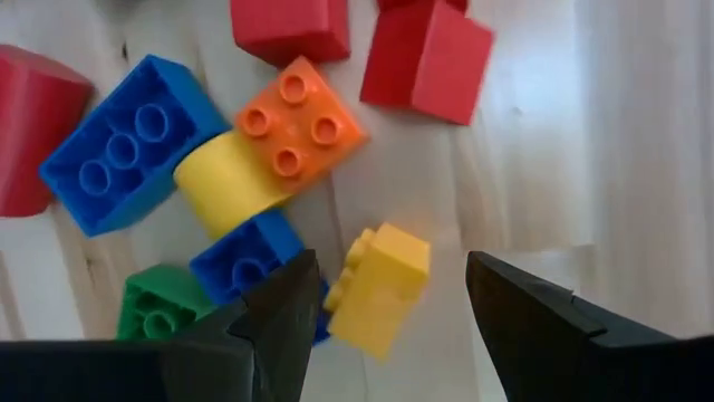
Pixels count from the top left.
When the gripper slides sideways to push the blue brick at (x=251, y=259), which side of the gripper leads, left or right, from the camera's view? Left
Wedging a spacer between the small yellow brick at (x=379, y=287) and the blue brick at (x=251, y=259), should it be placed just right or left of the small yellow brick at (x=379, y=287) in the image? Left
